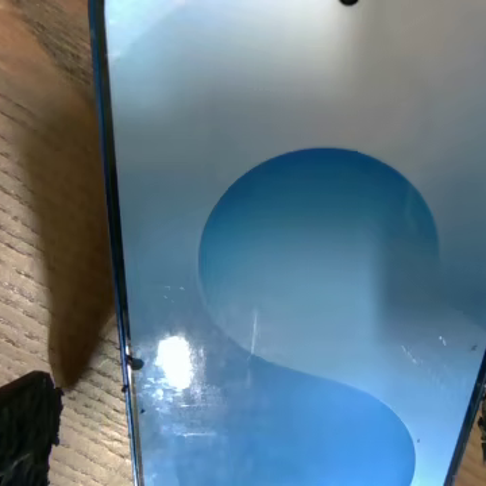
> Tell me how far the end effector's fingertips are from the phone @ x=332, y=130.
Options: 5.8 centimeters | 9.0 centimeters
5.8 centimeters
